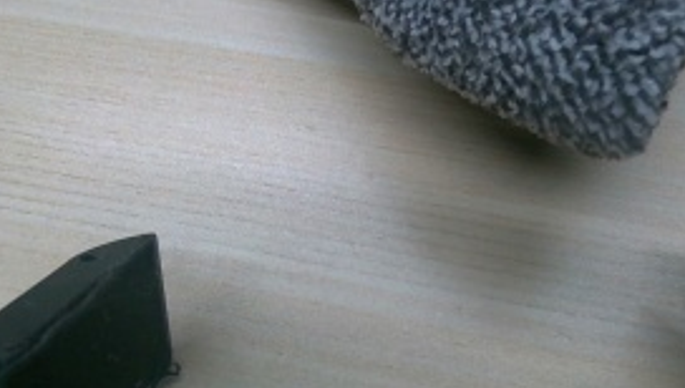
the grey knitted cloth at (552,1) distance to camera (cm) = 7.4
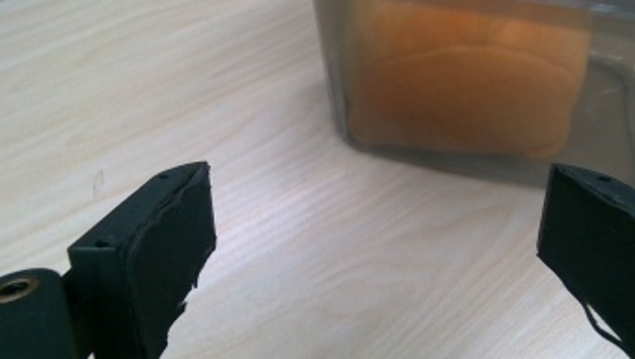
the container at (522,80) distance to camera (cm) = 16.8
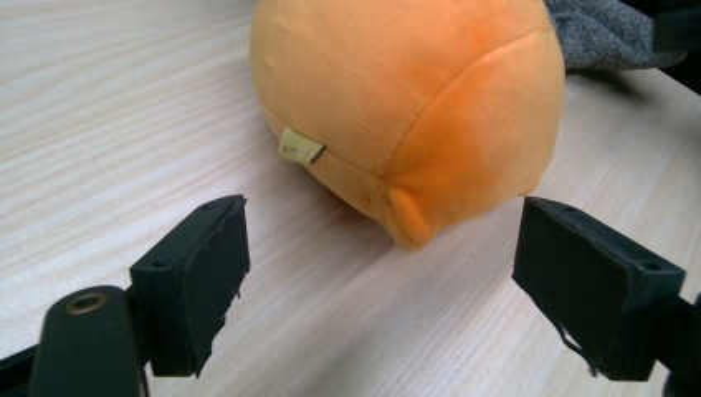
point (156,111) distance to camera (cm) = 18.1
